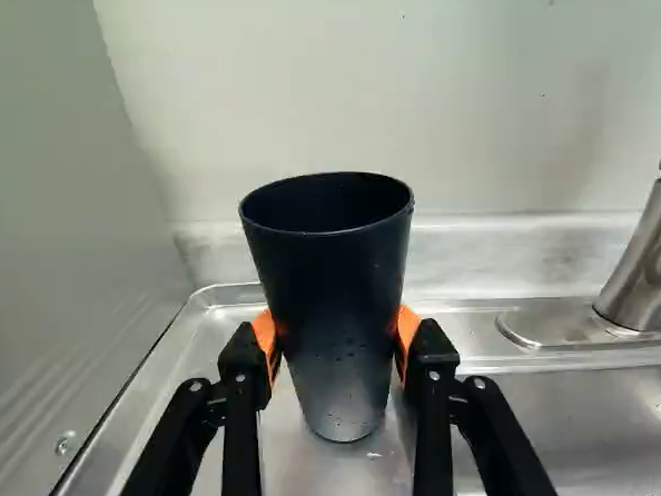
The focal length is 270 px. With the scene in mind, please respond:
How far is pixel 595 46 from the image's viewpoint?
25.8 centimetres

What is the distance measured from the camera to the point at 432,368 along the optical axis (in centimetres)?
11.8

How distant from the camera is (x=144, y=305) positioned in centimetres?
24.2

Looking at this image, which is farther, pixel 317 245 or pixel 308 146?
pixel 308 146

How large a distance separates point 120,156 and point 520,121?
0.392 metres

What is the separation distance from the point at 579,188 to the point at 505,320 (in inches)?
7.59

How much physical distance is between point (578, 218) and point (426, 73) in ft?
0.856

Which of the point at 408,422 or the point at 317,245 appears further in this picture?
the point at 408,422

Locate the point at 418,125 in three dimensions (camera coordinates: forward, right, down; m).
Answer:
(0.296, 0.097, -0.134)

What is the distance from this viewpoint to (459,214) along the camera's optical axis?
0.340 metres

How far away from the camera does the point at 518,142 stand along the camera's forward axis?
301 mm

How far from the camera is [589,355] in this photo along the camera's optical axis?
0.816ft

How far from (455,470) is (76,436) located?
0.255 meters

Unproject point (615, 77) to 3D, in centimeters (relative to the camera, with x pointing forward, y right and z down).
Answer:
(26.9, 29.7, -17.8)

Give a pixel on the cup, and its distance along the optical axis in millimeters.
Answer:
[327, 284], 101 millimeters

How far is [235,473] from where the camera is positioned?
3.26 inches

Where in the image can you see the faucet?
[642, 258]

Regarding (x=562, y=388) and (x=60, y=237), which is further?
(x=562, y=388)

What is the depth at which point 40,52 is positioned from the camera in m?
0.160
